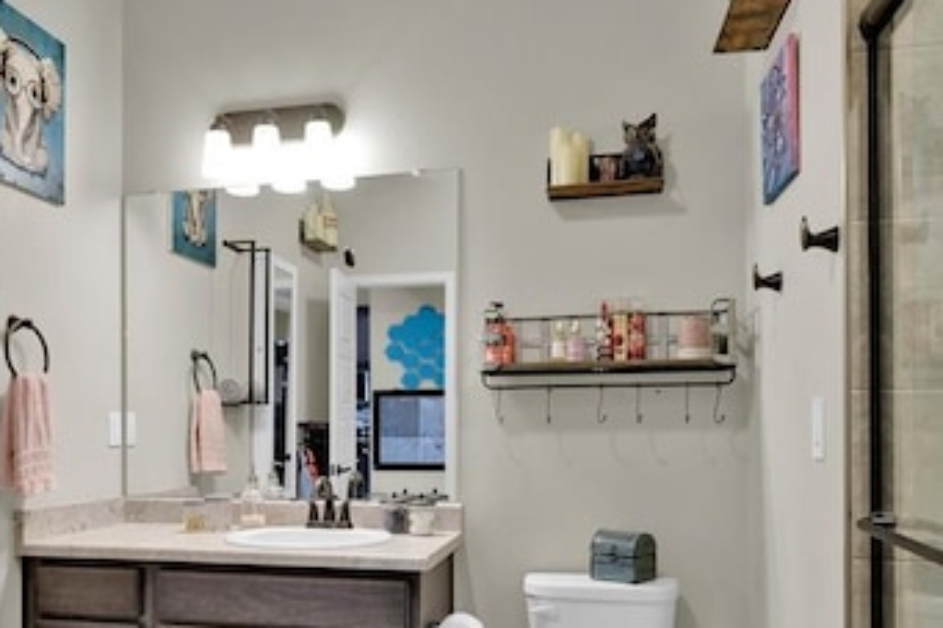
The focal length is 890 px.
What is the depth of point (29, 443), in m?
2.570
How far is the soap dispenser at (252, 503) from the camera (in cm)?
311.1
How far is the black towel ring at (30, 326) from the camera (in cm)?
265.0
